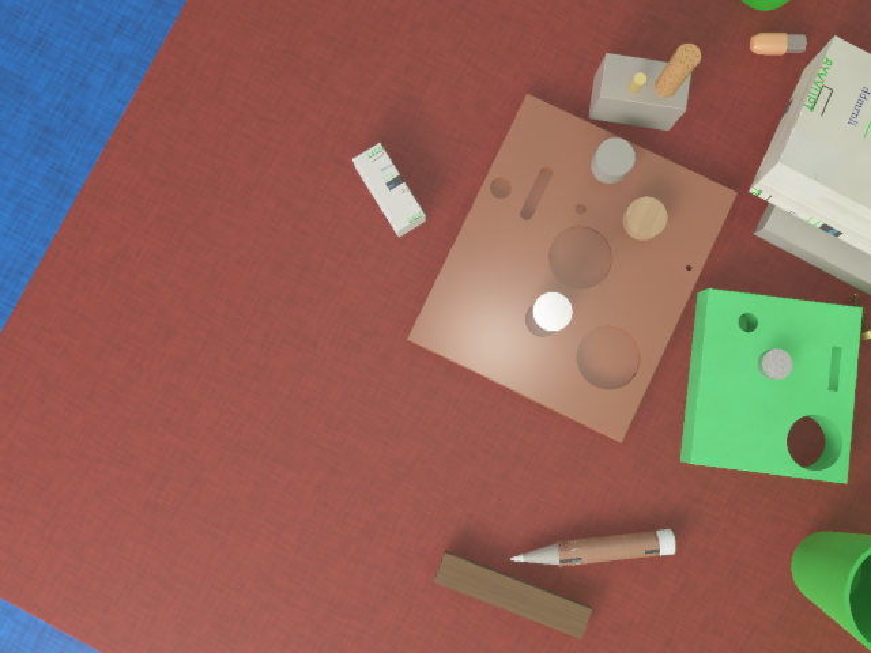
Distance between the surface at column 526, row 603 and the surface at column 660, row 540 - 10.7cm
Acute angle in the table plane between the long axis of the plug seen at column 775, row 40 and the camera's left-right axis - 0 deg
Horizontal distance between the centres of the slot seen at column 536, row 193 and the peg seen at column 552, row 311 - 9.5cm
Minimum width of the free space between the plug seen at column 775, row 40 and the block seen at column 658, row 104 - 6.6cm
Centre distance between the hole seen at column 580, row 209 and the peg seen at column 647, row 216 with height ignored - 4.7cm
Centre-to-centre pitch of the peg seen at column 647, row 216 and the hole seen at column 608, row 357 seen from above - 10.7cm
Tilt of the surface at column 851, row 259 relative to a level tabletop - 0 deg
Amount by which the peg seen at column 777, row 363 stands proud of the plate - 1.0cm
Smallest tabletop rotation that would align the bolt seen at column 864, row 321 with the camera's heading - 19 deg
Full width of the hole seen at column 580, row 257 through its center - 4.8cm
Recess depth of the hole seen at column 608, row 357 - 0.6cm
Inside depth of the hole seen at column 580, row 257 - 0.4cm
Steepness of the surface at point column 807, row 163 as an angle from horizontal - 14 deg
